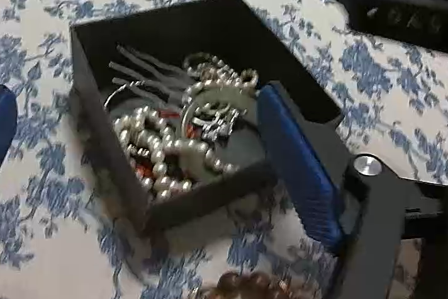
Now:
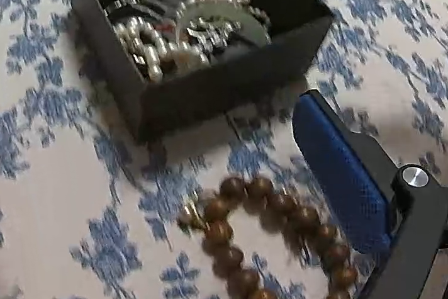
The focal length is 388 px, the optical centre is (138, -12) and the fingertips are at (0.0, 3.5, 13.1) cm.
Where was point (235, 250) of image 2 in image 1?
out of view
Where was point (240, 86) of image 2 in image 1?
[243, 181]
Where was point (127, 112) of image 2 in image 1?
[129, 201]
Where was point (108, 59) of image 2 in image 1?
[111, 152]
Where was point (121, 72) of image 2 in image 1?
[124, 167]
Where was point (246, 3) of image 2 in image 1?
[252, 87]
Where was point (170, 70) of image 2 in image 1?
[174, 163]
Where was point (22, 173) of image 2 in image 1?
[27, 263]
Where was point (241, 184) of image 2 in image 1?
[240, 279]
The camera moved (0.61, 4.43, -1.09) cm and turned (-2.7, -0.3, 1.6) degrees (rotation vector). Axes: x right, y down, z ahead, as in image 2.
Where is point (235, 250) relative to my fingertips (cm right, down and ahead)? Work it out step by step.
Match in image 1: out of view, so can't triangulate
Depth ≈ 14.4 cm
Right of the camera ≈ 4.4 cm
Down from the camera ≈ 12.0 cm
From the fingertips = (right, down, depth) − fingertips = (4.4, 12.0, 14.4) − (0.0, 3.5, 13.1) = (4.4, 8.5, 1.3) cm
Would closing now pinch that exact spot? no
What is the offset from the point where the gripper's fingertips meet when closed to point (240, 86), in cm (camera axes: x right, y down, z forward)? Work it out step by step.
Match in image 1: (243, 181)
Lens distortion: too large to triangulate
Depth ≈ 20.5 cm
Right of the camera ≈ 5.7 cm
Down from the camera ≈ 5.4 cm
From the fingertips = (right, down, depth) − fingertips = (5.7, 5.4, 20.5) − (0.0, 3.5, 13.1) = (5.7, 1.9, 7.4) cm
Would closing now pinch that exact spot? no
